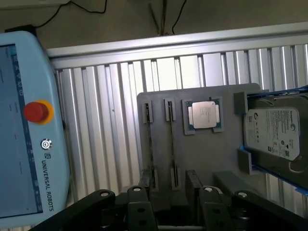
**Question:** For this photo, is the ram @ (149, 145) or the hard drive @ (275, 132) closer to the camera?
[A] the hard drive [B] the ram
**Answer:** A

**Question:** Is the camera more than 200 mm away from the grey tray @ (221, 164)?
[A] No [B] Yes
**Answer:** B

**Question:** Is the light-blue teach pendant @ (24, 130) farther from the camera than the point at (131, 28), or is it the other way around?
[A] the point at (131, 28) [B] the light-blue teach pendant @ (24, 130)
**Answer:** A

